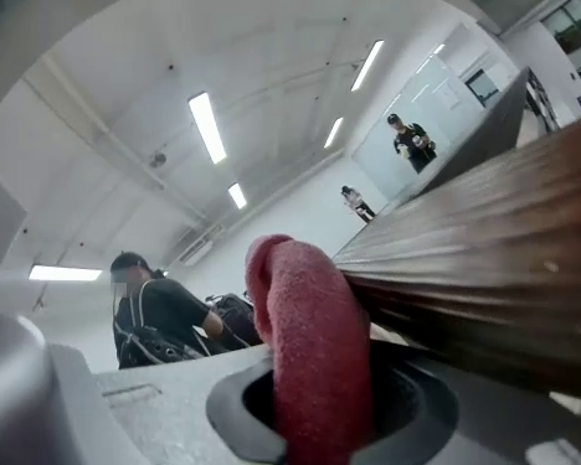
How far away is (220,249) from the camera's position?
543.0cm

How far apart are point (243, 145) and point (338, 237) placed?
142.60 inches

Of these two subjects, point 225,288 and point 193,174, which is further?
point 225,288

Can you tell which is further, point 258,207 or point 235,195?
point 258,207

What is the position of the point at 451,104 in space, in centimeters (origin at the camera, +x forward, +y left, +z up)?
(245.0, -298.3, 266.4)

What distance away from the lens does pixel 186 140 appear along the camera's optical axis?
2.884m

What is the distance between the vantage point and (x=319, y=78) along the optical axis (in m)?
3.435

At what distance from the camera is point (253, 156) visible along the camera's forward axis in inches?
186.71

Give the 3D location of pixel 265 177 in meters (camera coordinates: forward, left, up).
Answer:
(5.653, 0.787, 1.630)

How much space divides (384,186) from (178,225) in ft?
19.632

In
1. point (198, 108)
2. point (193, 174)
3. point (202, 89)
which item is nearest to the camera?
point (198, 108)

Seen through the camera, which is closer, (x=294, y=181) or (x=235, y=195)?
(x=235, y=195)

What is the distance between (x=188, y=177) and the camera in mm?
3643

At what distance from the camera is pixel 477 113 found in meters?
2.097

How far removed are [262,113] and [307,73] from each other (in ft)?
3.828

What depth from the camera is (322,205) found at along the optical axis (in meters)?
5.848

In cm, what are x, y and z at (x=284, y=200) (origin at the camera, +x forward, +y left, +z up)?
(582.8, 18.4, 99.4)

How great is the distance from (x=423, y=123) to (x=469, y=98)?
120.6 centimetres

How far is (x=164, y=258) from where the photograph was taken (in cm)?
466.5

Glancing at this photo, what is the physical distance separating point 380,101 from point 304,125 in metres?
2.121

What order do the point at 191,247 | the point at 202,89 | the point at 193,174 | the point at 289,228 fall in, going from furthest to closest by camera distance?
the point at 289,228 > the point at 191,247 > the point at 193,174 > the point at 202,89

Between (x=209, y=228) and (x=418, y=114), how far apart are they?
576.7 cm

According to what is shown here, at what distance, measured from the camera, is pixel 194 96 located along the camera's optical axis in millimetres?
1544
